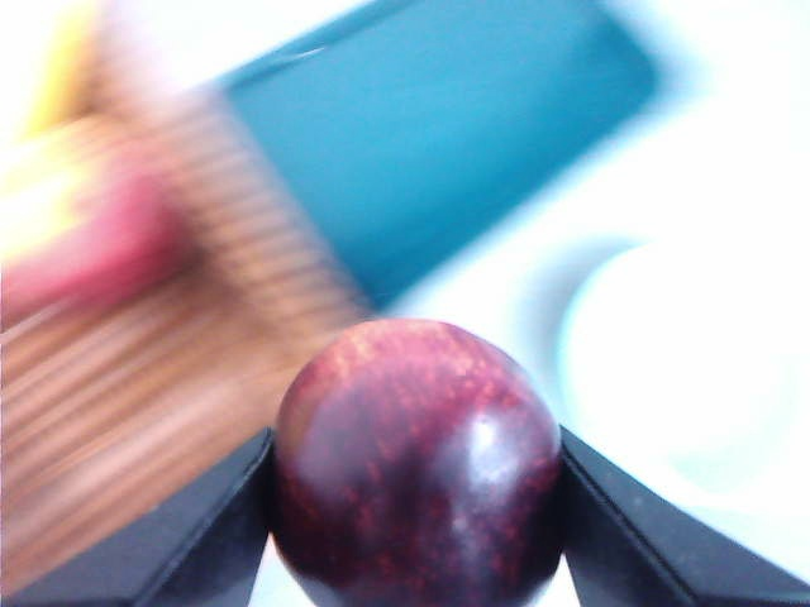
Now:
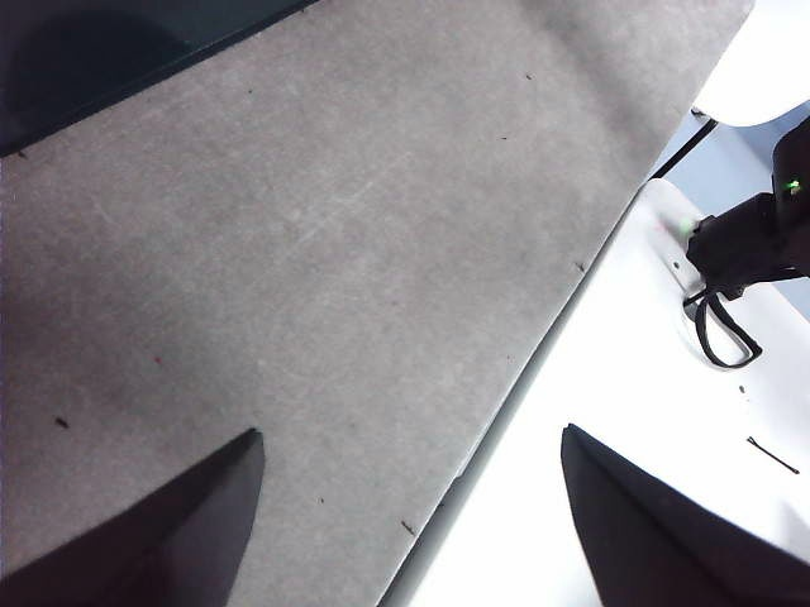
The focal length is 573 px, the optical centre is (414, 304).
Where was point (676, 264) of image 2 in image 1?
out of view
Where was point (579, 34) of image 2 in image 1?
out of view
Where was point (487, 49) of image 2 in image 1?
out of view
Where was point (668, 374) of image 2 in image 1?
out of view
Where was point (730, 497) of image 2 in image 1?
out of view
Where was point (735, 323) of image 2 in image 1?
out of view
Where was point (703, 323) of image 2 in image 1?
out of view
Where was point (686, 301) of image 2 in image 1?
out of view
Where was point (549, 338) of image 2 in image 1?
out of view
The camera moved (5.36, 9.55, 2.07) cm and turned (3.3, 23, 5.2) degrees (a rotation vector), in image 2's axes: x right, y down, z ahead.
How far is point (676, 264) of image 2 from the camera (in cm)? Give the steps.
In image 1: out of view, so can't triangulate
Depth by eye ~ 45.4 cm
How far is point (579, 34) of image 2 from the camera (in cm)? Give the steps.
In image 1: out of view, so can't triangulate
Depth by eye ~ 50.5 cm
